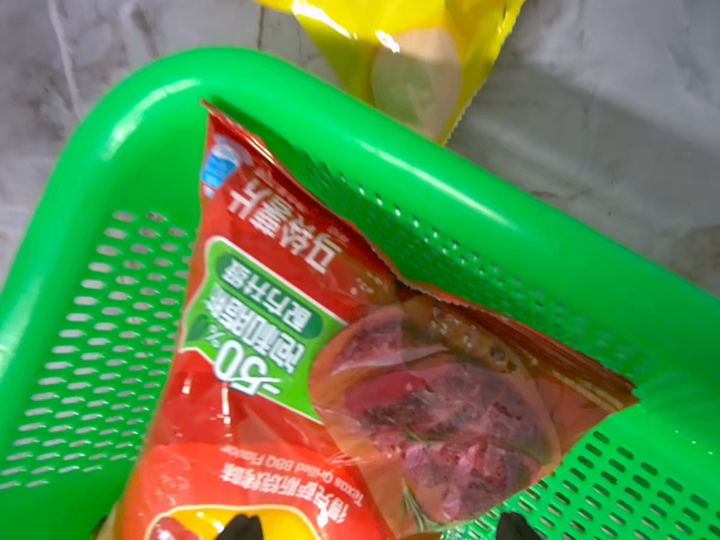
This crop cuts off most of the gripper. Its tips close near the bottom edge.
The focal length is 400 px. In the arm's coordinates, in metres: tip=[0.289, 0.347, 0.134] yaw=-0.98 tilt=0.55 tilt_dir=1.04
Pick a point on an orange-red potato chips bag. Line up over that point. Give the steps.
Orange-red potato chips bag: pixel (286, 383)
Where the gripper would land: (408, 477)
Gap right in the image ≈ -0.039 m
Gap up in the image ≈ 0.028 m
Image right, in the arm's axes = (cos(yaw), sin(yaw)) = (cos(-0.98), sin(-0.98)) = (0.557, -0.830)
Image up, in the arm's axes = (-sin(yaw), cos(yaw)) = (0.830, 0.557)
Move = gap right × image right + gap up × image up = -0.039 × (0.557, -0.830) + 0.028 × (0.830, 0.557) = (0.002, 0.048) m
Goal = tip + move = (0.289, 0.347) + (0.002, 0.048) = (0.291, 0.395) m
Length of the move = √(0.002² + 0.048²) = 0.048 m
Lined up before the move (within 0.02 m)? 0.048 ≥ 0.02, so no
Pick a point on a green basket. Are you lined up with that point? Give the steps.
Green basket: pixel (495, 198)
Where the gripper would land: (408, 477)
Gap right in the image ≈ 0.026 m
Gap up in the image ≈ 0.078 m
Image right, in the arm's axes = (cos(yaw), sin(yaw)) = (cos(-0.98), sin(-0.98)) = (0.557, -0.830)
Image up, in the arm's axes = (-sin(yaw), cos(yaw)) = (0.830, 0.557)
Move = gap right × image right + gap up × image up = 0.026 × (0.557, -0.830) + 0.078 × (0.830, 0.557) = (0.079, 0.022) m
Goal = tip + move = (0.289, 0.347) + (0.079, 0.022) = (0.368, 0.369) m
Length of the move = √(0.079² + 0.022²) = 0.082 m
Lined up (within 0.02 m)? 0.082 ≥ 0.02, so no
